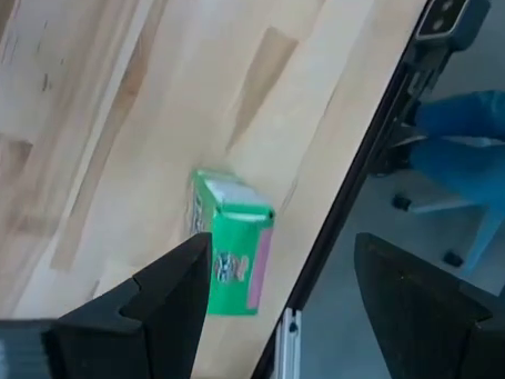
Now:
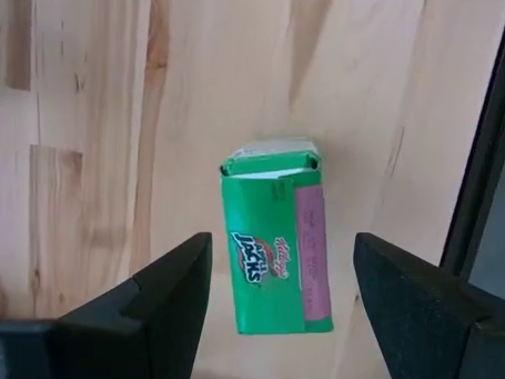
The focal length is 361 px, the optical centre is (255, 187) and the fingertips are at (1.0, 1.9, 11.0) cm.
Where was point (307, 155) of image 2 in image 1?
[269, 209]
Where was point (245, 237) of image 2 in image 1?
[224, 253]
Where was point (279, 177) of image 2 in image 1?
[253, 221]
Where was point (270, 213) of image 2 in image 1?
[242, 241]
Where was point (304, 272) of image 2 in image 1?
[253, 279]
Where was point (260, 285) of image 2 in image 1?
[225, 284]
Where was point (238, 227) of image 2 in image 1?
[220, 246]
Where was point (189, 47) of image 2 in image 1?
[160, 85]
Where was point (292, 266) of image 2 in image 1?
[247, 274]
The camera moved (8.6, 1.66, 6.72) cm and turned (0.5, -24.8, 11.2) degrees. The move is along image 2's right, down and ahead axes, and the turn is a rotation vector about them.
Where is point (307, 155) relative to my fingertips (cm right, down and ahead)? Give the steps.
In image 1: (269, 209)
Lens distortion: small
Without the rotation = (269, 209) rotated by (-0.5, 24.8, -11.2) degrees = (443, 195)
Parallax in x = 443 - 307 = 136 px
Pixels from centre = 443 - 255 = 188 px
Depth = (focal length * move right - pixels from centre * move ahead) / parallax = (361 * 8.6 - 188 * 6.72) / 136 = (3104.6 - 1263.36) / 136 = 1841.24 / 136 = 13.5 cm
Right of the camera = (x - centre x) * depth / focal length = (307 - 255) * 13.5 / 361 = 1.9 cm
Down from the camera = (y - centre y) * depth / focal length = (155 - 187) * 13.5 / 361 = -1.2 cm
From the fingertips = (right, down, depth) - fingertips = (1.9, -1.2, 13.5) - (1.0, 1.9, 11.0) = (0.9, -3.1, 2.5) cm
Between the fingers? no
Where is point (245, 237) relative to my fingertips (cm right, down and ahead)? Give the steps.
In image 1: (224, 253)
Lens distortion: small
Without the rotation = (224, 253) rotated by (-0.5, 24.8, -11.2) degrees = (400, 250)
Parallax in x = 400 - 245 = 155 px
Pixels from centre = 400 - 255 = 145 px
Depth = (focal length * move right - pixels from centre * move ahead) / parallax = (361 * 8.6 - 145 * 6.72) / 155 = (3104.6 - 974.4) / 155 = 2130.2 / 155 = 13.7 cm
Right of the camera = (x - centre x) * depth / focal length = (245 - 255) * 13.7 / 361 = -0.4 cm
Down from the camera = (y - centre y) * depth / focal length = (237 - 187) * 13.7 / 361 = 1.9 cm
From the fingertips = (right, down, depth) - fingertips = (-0.4, 1.9, 13.7) - (1.0, 1.9, 11.0) = (-1.4, 0.0, 2.7) cm
Between the fingers? no
